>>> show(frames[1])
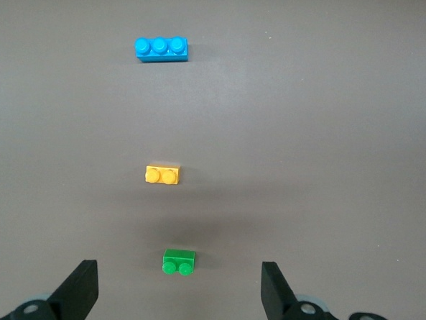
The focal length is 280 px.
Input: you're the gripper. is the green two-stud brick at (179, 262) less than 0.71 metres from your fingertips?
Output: yes
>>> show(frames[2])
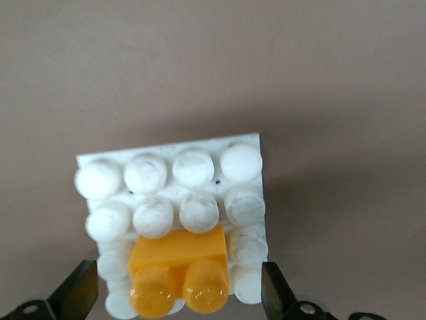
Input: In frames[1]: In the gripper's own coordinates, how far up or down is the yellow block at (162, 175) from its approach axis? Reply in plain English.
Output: Looking through the wrist camera, the vertical separation between the gripper's forward line and the yellow block at (162, 175) is 0.007 metres up.
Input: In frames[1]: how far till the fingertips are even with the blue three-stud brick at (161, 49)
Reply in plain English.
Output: The blue three-stud brick at (161, 49) lies ahead of the gripper tips, along the gripper axis, by 0.362 metres.
